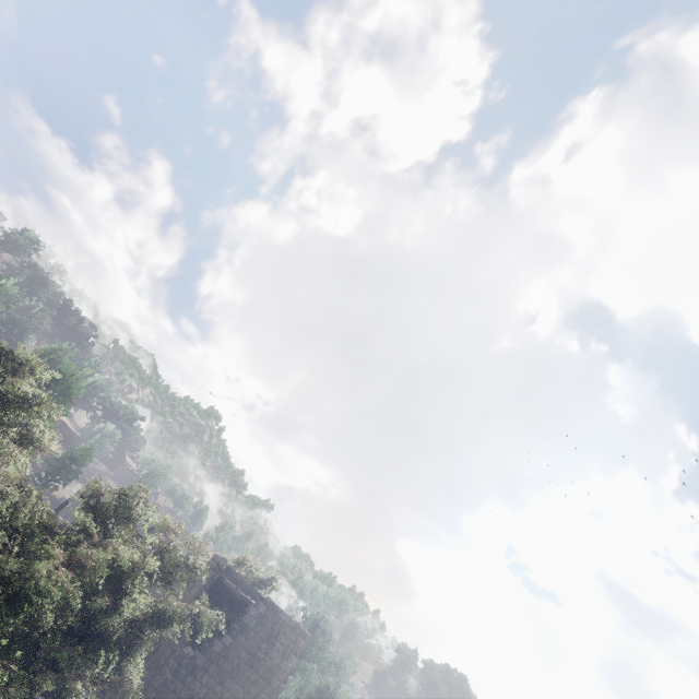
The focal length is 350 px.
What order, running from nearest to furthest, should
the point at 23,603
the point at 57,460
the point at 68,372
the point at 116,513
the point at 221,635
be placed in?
the point at 23,603 → the point at 116,513 → the point at 221,635 → the point at 68,372 → the point at 57,460

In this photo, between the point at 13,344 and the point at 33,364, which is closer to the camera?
the point at 33,364

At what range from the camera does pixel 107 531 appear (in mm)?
12570

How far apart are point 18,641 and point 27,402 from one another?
28.3ft

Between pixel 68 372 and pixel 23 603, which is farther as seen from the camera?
pixel 68 372

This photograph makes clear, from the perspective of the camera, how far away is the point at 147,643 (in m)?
13.8

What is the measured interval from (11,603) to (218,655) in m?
15.4

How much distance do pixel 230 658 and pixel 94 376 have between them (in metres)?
73.9

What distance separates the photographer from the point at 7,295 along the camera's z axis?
135 ft

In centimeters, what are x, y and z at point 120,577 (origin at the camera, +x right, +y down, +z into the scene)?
(-725, 722, 1108)

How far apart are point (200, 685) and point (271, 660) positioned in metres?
3.77

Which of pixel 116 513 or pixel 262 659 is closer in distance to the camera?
pixel 116 513

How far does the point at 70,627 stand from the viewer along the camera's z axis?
35.2 ft

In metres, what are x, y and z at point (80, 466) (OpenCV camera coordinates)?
(-26.38, 11.51, 34.25)

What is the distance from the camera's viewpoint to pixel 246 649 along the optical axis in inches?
750

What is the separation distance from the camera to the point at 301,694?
3122 centimetres

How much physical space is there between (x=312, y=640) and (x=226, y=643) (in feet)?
98.2

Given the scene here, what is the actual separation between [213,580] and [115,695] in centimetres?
645

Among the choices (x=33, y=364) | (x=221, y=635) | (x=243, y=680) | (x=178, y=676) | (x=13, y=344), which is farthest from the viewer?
(x=13, y=344)

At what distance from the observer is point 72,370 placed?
29.0 m

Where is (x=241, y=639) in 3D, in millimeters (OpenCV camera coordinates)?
(-5863, 15803, 19047)

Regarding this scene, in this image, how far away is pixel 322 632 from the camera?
41.9 m

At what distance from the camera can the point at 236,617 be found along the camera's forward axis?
22.5m
